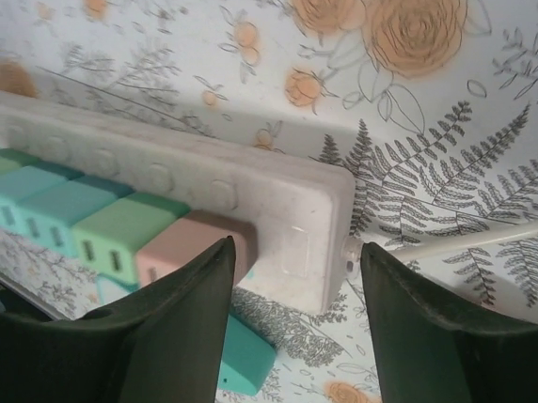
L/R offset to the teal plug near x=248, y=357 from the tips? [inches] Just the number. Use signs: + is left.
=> +1.4
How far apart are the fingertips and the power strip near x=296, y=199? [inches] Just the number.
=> 1.1
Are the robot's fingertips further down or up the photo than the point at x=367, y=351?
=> up
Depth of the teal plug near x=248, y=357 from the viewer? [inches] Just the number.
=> 10.0
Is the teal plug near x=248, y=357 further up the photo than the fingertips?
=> no
